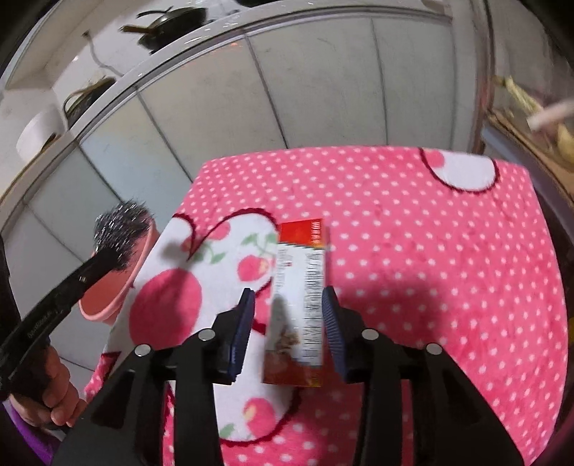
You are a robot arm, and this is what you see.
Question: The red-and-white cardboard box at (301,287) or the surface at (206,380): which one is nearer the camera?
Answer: the surface at (206,380)

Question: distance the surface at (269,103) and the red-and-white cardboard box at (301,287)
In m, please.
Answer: 0.662 meters

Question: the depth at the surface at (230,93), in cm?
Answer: 57.3 centimeters

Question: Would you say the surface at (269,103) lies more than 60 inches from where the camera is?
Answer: nope

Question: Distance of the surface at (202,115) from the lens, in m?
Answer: 0.616 meters

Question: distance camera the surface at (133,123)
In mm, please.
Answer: 565 millimeters

